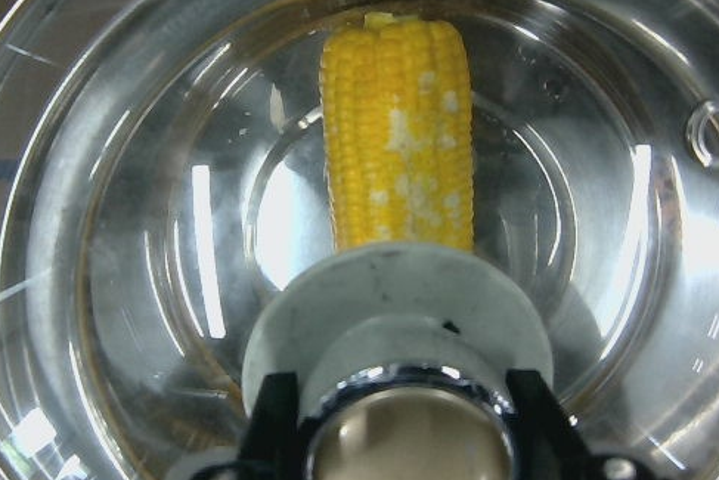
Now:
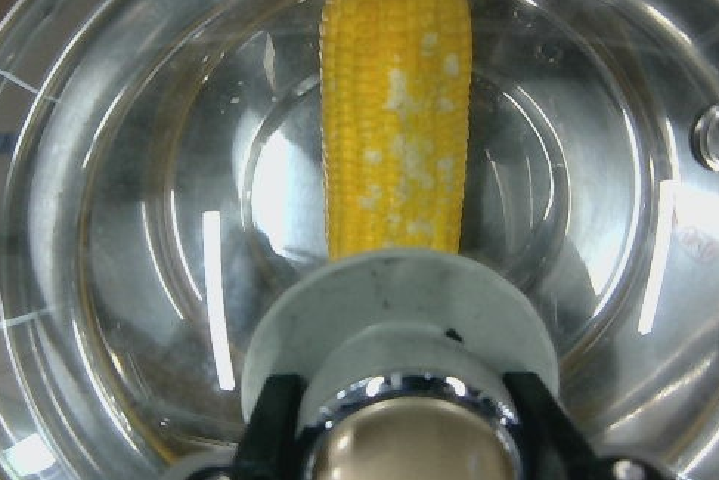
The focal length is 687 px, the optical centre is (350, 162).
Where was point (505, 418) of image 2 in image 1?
[499, 406]
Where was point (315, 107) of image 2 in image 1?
[317, 144]
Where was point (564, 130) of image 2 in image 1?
[571, 168]
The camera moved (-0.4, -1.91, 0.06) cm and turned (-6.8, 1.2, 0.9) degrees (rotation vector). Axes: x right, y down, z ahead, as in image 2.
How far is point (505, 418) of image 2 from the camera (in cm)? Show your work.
In image 1: (499, 406)
Lens distortion: small
With the camera's turn undone = (499, 406) rotated by (6.8, -1.2, -0.9) degrees = (482, 315)
Parallax in y = 315 - 418 = -103 px
Pixels from centre = 315 - 162 = 153 px
Depth = (focal length * move down - pixels from centre * move ahead) / parallax = (687 * (-1.91) - 153 * 0.06) / (-103) = (-1312.17 - 9.18) / (-103) = -1321.35 / (-103) = 12.8 cm
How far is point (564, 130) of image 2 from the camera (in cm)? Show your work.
In image 1: (571, 168)
Lens distortion: small
With the camera's turn undone = (571, 168) rotated by (6.8, -1.2, -0.9) degrees = (556, 83)
Parallax in y = 83 - 130 = -47 px
Pixels from centre = 83 - 162 = -79 px
Depth = (focal length * move down - pixels from centre * move ahead) / parallax = (687 * (-1.91) - (-79) * 0.06) / (-47) = (-1312.17 - (-4.74)) / (-47) = -1307.43 / (-47) = 27.8 cm
